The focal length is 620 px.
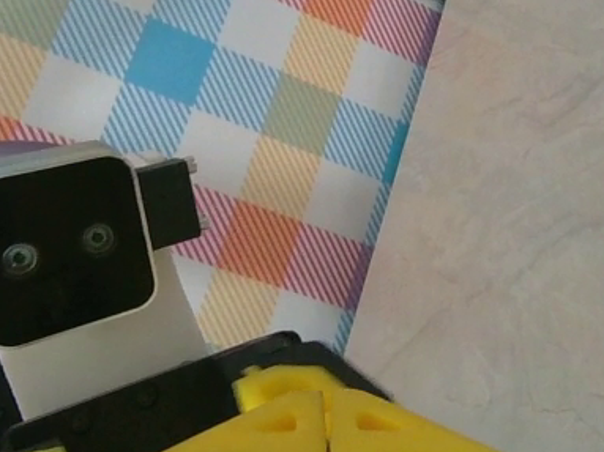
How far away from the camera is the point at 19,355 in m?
0.155

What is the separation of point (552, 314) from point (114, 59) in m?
0.564

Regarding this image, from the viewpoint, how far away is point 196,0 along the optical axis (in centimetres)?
76.0

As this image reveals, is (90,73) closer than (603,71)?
No

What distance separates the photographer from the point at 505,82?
0.567 m

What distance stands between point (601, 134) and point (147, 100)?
1.680 feet

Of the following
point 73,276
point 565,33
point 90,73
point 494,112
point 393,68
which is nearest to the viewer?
point 73,276

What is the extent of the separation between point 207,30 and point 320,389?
0.696m

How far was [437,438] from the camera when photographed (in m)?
0.076

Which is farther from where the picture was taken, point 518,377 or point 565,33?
point 565,33

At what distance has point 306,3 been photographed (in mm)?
803

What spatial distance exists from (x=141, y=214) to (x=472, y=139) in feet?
1.617

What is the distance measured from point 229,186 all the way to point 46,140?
21.5 centimetres

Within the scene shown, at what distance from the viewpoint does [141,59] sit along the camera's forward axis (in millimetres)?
738

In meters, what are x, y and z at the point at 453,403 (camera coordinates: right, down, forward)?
(0.118, 0.139, 0.488)

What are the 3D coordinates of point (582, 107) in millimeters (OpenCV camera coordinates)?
(208, -88, 449)

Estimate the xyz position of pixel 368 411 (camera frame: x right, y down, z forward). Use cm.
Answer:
(0.9, 2.5, 8.5)

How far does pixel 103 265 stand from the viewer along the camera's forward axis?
15.4 cm

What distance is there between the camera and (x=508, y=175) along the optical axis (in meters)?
0.514

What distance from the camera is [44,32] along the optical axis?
0.707 m

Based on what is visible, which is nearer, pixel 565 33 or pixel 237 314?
pixel 565 33

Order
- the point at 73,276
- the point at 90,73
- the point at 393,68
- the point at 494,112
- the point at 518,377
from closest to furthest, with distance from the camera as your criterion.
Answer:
the point at 73,276 → the point at 518,377 → the point at 494,112 → the point at 90,73 → the point at 393,68

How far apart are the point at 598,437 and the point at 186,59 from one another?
604 mm
